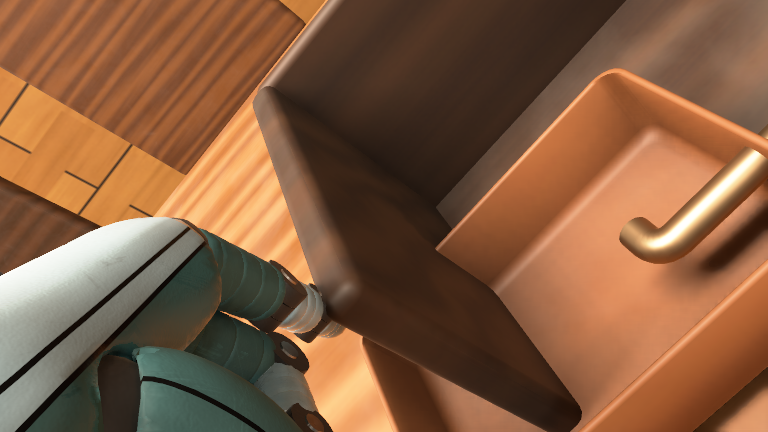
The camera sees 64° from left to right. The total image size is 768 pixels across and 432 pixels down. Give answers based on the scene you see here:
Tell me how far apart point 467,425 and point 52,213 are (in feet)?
4.482

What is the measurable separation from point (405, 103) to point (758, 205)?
17.1cm

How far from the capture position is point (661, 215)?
0.245 m

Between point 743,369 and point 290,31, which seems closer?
point 743,369

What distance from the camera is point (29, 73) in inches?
51.38

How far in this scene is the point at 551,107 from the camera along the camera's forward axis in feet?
1.098

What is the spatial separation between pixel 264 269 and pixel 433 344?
65 millimetres

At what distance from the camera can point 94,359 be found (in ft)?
0.241

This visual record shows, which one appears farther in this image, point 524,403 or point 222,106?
point 222,106

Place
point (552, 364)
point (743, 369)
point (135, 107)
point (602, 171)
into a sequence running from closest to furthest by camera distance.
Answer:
point (743, 369) < point (552, 364) < point (602, 171) < point (135, 107)

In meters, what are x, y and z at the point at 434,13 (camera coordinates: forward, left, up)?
(0.305, -0.025, 0.100)

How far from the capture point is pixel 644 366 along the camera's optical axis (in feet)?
0.722

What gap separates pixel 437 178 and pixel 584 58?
0.103 metres

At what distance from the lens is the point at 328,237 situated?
18.5 cm

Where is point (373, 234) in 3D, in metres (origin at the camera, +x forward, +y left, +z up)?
(0.214, 0.004, -0.006)

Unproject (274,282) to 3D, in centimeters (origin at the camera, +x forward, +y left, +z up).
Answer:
(14.4, 2.6, -1.6)

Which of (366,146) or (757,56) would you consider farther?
(366,146)

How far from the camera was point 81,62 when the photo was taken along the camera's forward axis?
1.324m

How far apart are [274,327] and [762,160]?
15.5 centimetres

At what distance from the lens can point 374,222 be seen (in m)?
0.229

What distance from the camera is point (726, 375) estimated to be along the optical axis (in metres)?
0.186

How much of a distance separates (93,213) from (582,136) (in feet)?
8.138

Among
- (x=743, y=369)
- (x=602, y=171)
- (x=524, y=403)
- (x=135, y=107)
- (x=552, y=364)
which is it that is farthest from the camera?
(x=135, y=107)
